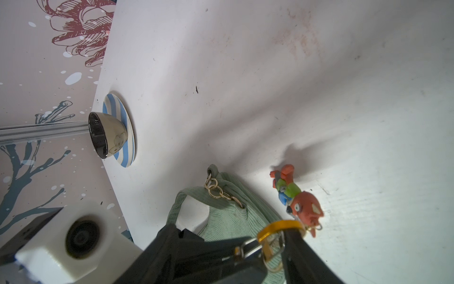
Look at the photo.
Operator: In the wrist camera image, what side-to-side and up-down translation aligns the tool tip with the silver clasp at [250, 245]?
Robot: right by 0.5 inches; down by 0.6 inches
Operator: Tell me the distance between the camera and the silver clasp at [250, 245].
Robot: 4.0 inches
